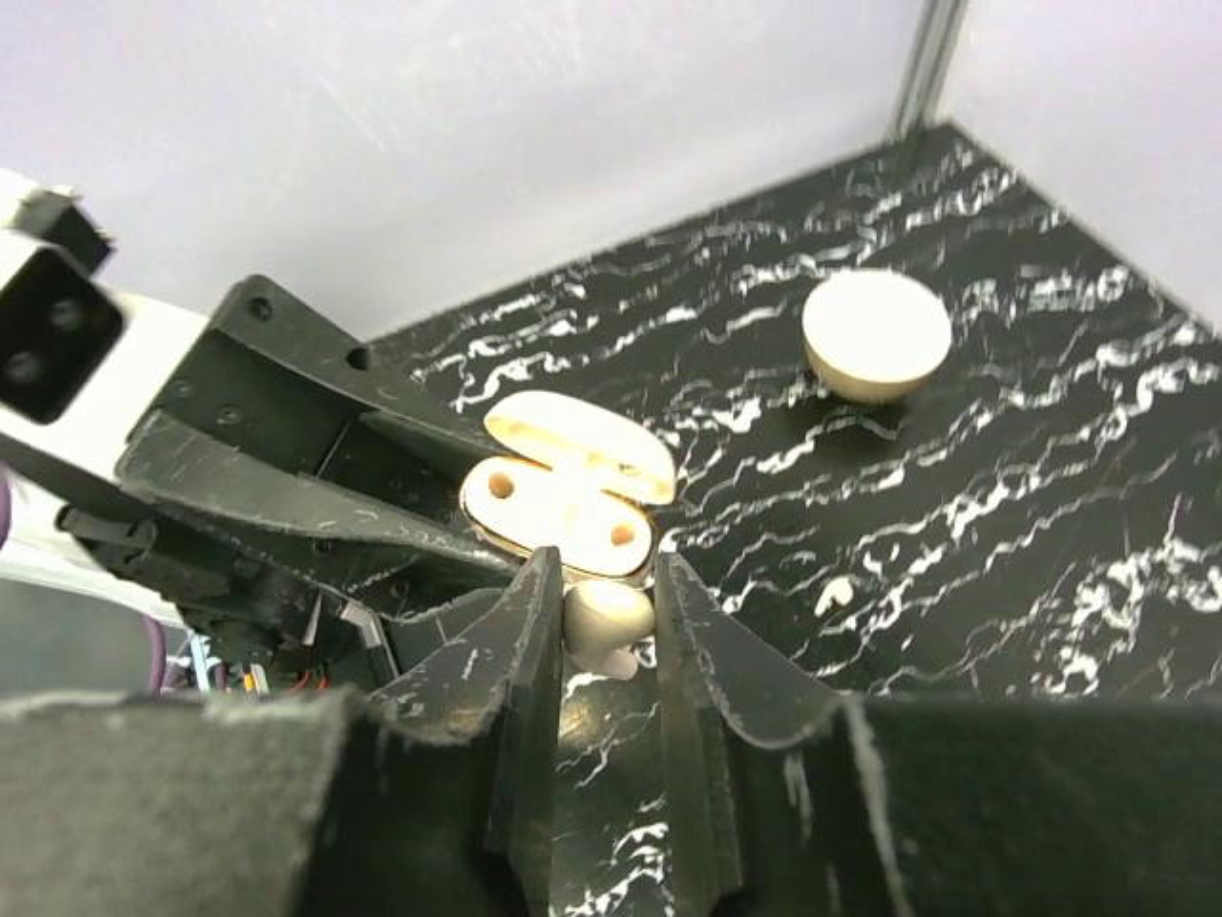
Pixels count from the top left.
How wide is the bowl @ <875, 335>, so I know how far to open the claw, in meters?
That'd be about 0.115 meters.

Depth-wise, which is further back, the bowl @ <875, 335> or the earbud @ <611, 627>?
I think the bowl.

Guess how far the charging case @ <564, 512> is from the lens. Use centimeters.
Looks like 19.4 centimeters.

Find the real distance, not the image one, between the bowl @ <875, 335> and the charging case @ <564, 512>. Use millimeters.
Approximately 511 millimeters.

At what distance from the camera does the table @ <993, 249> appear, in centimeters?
Approximately 71.9 centimeters.

